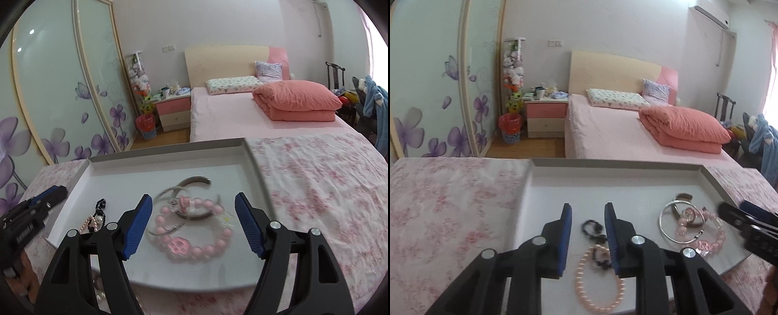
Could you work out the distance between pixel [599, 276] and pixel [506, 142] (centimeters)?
189 centimetres
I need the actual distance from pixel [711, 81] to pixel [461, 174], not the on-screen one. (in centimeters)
327 centimetres
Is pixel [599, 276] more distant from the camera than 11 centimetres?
yes
